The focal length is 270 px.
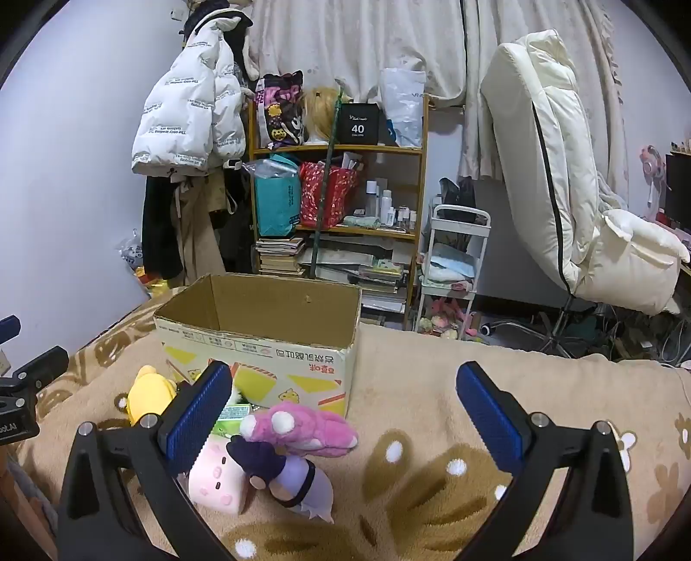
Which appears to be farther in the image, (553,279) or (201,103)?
(201,103)

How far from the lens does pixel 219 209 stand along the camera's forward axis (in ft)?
3.439

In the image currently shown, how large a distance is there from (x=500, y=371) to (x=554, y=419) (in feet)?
0.415

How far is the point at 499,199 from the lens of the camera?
1.025 meters

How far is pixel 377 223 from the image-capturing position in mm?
1012

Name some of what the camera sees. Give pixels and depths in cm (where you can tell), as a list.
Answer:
- white cart [453,263]: 89.3 cm
- yellow plush [148,395]: 22.4 cm
- open cardboard box [258,345]: 24.8 cm
- cream chair [574,194]
- pink swirl-roll plush [218,479]: 16.7 cm
- blanket [432,431]: 27.5 cm

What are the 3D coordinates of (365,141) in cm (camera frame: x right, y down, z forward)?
(7.5, -53.1, 87.1)

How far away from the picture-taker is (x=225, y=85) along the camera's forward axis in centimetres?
72.8

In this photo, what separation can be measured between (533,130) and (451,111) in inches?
23.56

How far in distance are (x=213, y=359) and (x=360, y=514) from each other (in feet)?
0.751

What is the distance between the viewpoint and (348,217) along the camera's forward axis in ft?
3.476

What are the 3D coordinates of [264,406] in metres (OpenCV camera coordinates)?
(-0.097, 0.147, 0.293)

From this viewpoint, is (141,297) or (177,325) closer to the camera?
(177,325)

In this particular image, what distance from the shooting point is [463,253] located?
3.186 ft

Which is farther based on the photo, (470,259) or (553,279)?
(470,259)

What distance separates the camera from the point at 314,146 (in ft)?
2.989

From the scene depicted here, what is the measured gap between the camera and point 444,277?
2.815ft

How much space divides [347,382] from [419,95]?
0.968m
